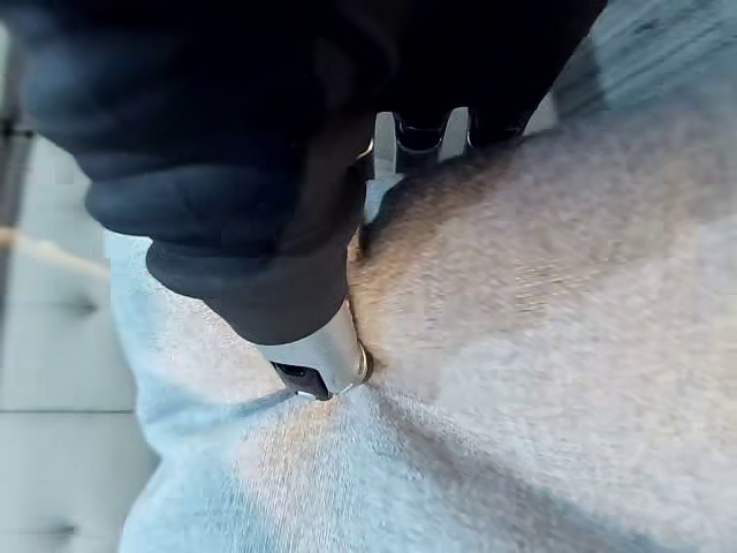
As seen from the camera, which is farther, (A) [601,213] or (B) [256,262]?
(A) [601,213]

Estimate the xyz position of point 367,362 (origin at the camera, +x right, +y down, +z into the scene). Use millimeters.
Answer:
(2, 20, 95)

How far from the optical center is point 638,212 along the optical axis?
2.81 inches

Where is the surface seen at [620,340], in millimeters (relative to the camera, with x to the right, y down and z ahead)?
(53, 10, 71)

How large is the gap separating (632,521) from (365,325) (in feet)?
0.23

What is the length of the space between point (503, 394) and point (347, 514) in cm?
5.0

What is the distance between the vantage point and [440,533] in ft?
0.26

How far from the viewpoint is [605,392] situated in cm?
7.1

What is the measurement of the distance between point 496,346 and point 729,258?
45mm

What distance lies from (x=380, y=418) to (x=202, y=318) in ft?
0.22

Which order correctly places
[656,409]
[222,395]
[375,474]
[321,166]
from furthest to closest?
[222,395]
[375,474]
[656,409]
[321,166]

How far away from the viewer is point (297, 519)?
0.308ft

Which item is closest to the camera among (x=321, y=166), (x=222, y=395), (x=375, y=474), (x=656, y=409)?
(x=321, y=166)

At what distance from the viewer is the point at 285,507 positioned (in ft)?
0.32

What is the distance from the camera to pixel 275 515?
0.10 metres

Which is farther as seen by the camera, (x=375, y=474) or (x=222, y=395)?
(x=222, y=395)

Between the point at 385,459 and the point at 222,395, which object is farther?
the point at 222,395

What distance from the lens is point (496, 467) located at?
3.12 inches

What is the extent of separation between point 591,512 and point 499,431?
23 mm

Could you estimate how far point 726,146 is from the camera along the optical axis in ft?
0.21

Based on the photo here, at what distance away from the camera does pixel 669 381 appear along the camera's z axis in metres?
0.07

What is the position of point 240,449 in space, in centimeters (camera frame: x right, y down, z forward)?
(-3.7, 5.0, 10.9)

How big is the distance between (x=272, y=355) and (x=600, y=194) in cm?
7.9
